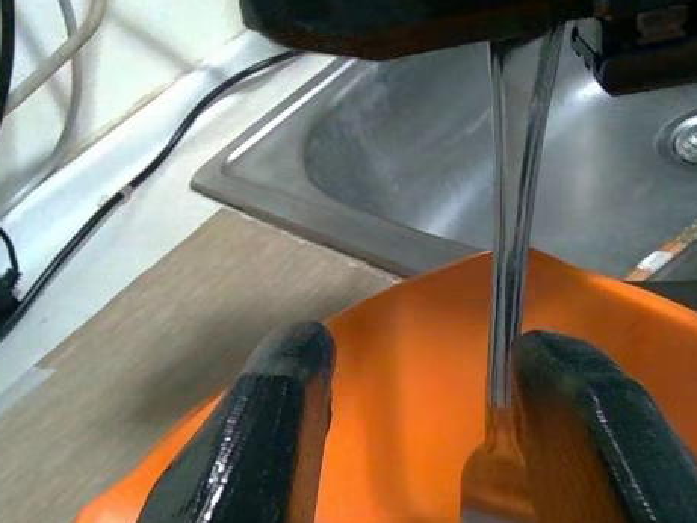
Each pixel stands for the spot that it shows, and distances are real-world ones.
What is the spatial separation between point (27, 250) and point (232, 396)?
415 millimetres

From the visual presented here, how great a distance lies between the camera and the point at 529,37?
113 millimetres

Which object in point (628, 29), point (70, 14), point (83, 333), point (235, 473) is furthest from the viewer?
point (70, 14)

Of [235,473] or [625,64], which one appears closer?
[235,473]

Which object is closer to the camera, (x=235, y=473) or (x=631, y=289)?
(x=235, y=473)

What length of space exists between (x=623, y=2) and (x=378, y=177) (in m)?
0.410

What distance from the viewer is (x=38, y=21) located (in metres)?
0.415

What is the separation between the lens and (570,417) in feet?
0.240

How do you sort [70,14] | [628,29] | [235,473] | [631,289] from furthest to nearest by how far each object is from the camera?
[70,14] → [631,289] → [628,29] → [235,473]

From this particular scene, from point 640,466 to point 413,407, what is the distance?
12.0 cm

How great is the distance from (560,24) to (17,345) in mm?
376

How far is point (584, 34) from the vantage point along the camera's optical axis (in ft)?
0.401

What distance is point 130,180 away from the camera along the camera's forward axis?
47.0 cm

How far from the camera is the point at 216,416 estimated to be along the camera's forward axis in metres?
0.072

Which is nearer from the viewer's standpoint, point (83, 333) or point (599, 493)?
point (599, 493)

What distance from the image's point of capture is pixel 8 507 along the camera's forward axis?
0.915 feet

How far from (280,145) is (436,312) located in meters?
0.290

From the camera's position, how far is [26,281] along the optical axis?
0.420 meters

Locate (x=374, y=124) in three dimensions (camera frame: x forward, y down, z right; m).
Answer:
(0.503, -0.110, 0.022)

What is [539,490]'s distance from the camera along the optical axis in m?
0.088

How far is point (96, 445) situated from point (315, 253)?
0.472 feet

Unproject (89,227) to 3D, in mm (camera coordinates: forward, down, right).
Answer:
(438, -23, -182)

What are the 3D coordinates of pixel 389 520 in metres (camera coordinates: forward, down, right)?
(0.183, 0.081, 0.013)
